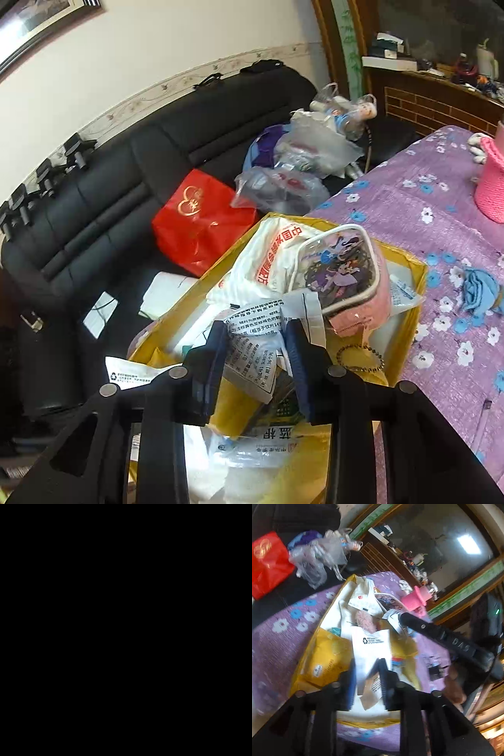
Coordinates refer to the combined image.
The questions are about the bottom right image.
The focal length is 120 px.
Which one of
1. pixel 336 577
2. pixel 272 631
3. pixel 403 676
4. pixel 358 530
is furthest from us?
pixel 358 530

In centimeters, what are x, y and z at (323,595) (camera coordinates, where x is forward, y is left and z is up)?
(20.8, 10.5, 6.9)

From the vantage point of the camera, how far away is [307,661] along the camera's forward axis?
0.105 meters

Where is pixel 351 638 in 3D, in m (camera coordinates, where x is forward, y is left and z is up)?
(0.166, 0.038, -0.011)

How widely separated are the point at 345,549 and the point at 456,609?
4.630 ft

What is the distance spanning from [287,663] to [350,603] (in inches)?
5.09

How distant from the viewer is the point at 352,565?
3.178 feet

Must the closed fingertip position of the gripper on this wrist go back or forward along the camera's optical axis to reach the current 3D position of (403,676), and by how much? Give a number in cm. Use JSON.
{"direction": "forward", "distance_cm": 5.1}

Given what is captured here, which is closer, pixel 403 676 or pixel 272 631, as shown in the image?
pixel 272 631

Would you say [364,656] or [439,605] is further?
[439,605]

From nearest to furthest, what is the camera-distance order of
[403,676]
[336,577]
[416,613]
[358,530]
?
[403,676]
[416,613]
[336,577]
[358,530]

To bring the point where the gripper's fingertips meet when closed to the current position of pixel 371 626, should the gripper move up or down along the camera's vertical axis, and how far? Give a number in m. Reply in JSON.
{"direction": "up", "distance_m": 0.042}

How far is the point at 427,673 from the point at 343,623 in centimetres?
35.8

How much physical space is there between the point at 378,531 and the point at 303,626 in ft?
4.455

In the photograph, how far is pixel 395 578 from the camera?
69.2 cm

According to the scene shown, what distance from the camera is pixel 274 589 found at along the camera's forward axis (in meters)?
0.375

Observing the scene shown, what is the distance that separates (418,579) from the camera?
1179mm

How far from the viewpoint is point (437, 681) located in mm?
444

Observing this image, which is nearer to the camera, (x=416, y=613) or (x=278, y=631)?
(x=278, y=631)

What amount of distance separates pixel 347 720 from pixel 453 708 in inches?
4.04

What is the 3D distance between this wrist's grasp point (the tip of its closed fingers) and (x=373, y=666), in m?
0.010

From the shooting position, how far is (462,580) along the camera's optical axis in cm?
111.5

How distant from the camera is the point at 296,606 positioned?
15.4 centimetres

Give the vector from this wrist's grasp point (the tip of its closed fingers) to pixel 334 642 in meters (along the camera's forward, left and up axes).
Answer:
(0.000, 0.040, 0.021)

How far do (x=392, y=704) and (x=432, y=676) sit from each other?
0.393 m

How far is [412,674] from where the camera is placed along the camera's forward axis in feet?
0.613

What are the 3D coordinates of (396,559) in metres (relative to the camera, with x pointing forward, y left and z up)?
(1.102, -0.202, 0.740)
